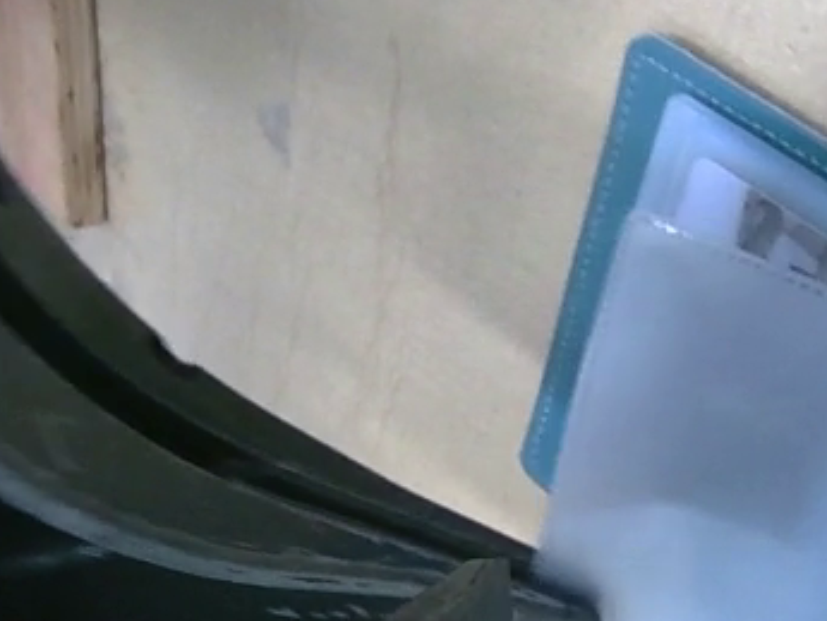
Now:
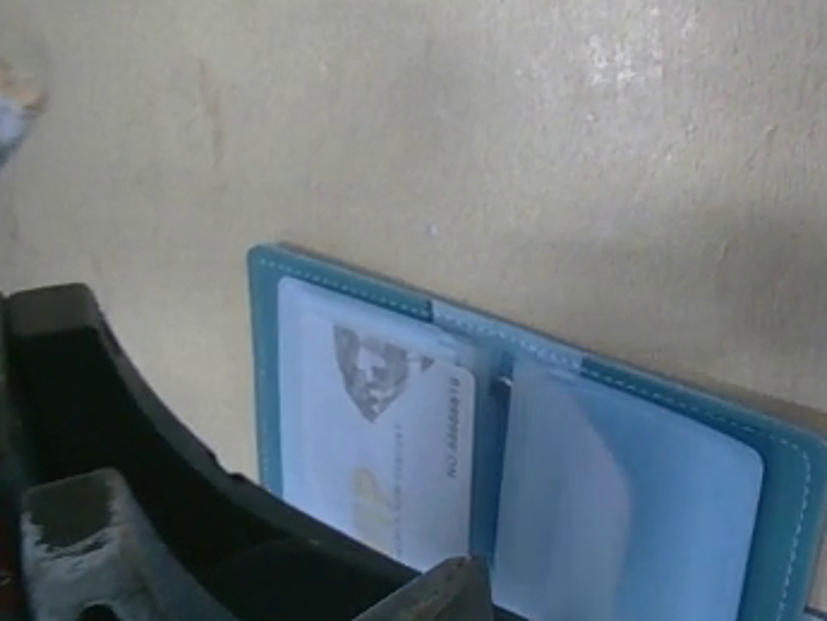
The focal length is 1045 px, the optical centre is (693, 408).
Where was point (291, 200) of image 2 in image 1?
[698, 24]
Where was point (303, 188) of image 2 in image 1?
[723, 11]
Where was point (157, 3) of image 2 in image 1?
out of view
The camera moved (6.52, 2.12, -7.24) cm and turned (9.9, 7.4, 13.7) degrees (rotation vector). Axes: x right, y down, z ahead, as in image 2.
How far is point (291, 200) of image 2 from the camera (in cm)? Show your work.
Match in image 1: (698, 24)
Lens distortion: small
With the camera's turn undone = (698, 24) rotated by (-9.9, -7.4, -13.7) degrees = (499, 239)
Parallax in x = 499 − 291 = 208 px
Pixels from centre = 499 − 693 = -194 px
Depth = (focal length × move right − pixels from centre × move ahead) ÷ parallax = (1045 × 6.52 − (-194) × (-7.24)) ÷ 208 = (6813.4 − 1404.56) ÷ 208 = 5408.84 ÷ 208 = 26.0 cm
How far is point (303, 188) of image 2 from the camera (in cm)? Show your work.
Match in image 1: (723, 11)
Lens distortion: small
With the camera's turn undone = (723, 11) rotated by (-9.9, -7.4, -13.7) degrees = (520, 222)
Parallax in x = 520 − 303 = 217 px
Pixels from centre = 520 − 693 = -173 px
Depth = (focal length × move right − pixels from centre × move ahead) ÷ parallax = (1045 × 6.52 − (-173) × (-7.24)) ÷ 217 = (6813.4 − 1252.52) ÷ 217 = 5560.88 ÷ 217 = 25.6 cm
